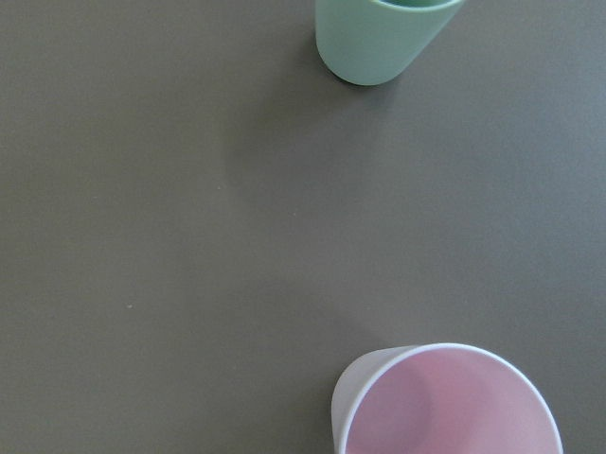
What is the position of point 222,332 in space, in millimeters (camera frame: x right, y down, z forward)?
(-41, 52, 223)

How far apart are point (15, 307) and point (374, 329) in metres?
0.180

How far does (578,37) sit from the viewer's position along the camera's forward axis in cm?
27.5

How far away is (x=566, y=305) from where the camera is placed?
0.243 metres

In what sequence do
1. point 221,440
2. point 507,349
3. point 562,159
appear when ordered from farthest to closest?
point 562,159
point 507,349
point 221,440

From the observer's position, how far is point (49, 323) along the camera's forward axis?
0.216 meters

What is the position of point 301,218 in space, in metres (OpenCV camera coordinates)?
(-0.001, -0.006, 0.237)

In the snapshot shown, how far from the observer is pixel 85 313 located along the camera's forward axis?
0.218 m

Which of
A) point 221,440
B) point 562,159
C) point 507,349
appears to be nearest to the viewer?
point 221,440

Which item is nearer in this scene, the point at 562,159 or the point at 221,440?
the point at 221,440

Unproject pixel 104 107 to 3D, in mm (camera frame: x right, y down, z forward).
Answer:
(-107, -66, 237)

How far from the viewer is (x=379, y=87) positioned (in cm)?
25.5

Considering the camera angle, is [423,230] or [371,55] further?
[423,230]

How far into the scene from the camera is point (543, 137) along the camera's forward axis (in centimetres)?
26.0

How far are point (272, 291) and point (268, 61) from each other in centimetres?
13.0

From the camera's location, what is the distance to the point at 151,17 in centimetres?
24.9

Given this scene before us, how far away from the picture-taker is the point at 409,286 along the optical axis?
9.30 inches

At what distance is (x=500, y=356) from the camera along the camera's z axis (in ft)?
0.770

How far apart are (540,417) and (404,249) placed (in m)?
0.101

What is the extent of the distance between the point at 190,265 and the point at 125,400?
72 mm

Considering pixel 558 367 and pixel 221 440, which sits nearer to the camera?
pixel 221 440

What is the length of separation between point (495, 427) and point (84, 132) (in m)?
0.246

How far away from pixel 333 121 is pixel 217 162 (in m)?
0.069
